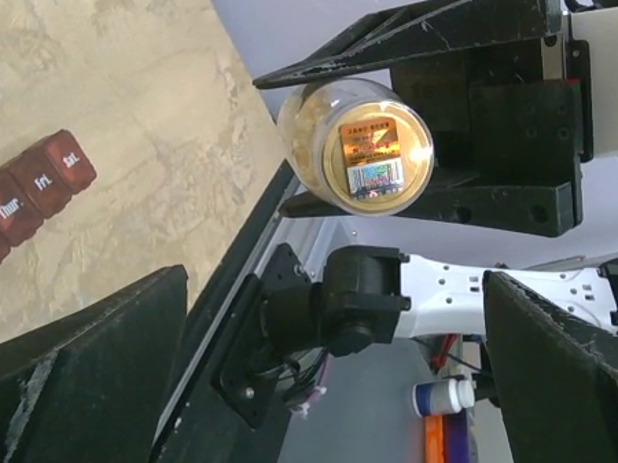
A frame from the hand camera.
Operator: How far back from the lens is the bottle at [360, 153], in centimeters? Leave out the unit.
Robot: 18
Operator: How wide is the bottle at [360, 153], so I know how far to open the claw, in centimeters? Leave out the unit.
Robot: 4
